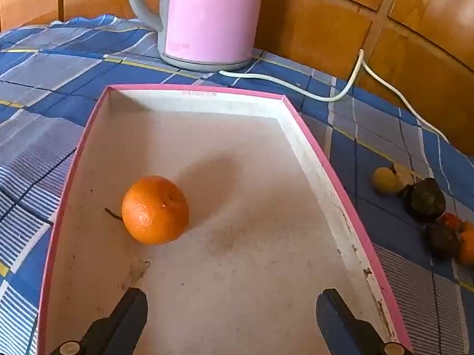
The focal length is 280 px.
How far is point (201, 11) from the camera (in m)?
0.29
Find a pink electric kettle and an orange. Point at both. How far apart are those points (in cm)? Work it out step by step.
Pink electric kettle: pixel (206, 21), depth ≈ 30.1 cm
Orange: pixel (155, 211), depth ≈ 14.6 cm
Difference across the image ≈ 24.9 cm
Depth difference = 30.1 - 14.6 = 15.5 cm
Straight-line distance = √(difference across the image² + depth difference²) = √(24.9² + 15.5²) = 29.3 cm
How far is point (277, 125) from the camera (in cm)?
28.6
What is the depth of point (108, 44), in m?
0.40
